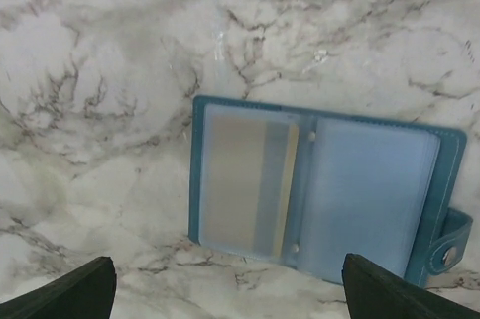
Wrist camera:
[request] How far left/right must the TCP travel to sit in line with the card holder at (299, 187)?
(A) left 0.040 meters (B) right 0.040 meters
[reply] B
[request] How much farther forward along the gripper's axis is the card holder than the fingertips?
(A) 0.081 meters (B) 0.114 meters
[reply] A
